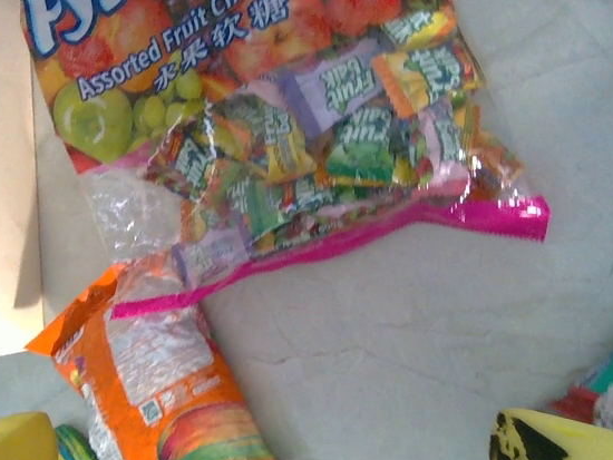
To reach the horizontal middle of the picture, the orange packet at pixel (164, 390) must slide right.
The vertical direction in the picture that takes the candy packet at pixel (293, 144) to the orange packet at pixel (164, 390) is down.
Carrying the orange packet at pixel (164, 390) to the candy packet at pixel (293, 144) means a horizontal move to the right in the frame.
